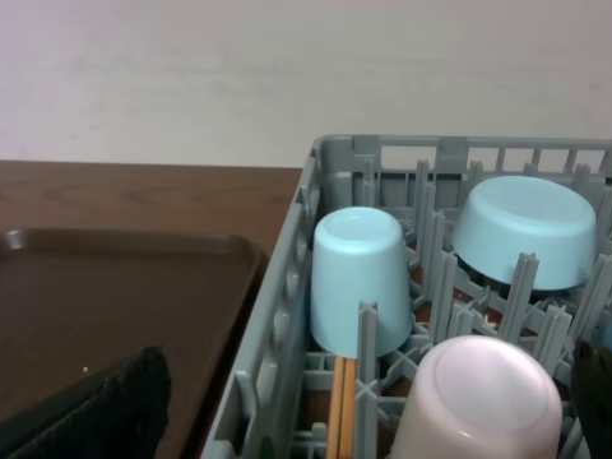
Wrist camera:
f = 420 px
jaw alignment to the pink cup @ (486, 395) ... 4.7 centimeters to the right / 5.1 centimeters down
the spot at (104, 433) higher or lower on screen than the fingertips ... lower
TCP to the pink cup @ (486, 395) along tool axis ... 4.4 centimeters
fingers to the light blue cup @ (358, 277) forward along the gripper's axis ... 14.6 centimeters
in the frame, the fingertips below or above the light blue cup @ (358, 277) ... below
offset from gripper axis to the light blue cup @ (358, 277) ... 0.2 centimeters to the left / 6.1 centimeters down
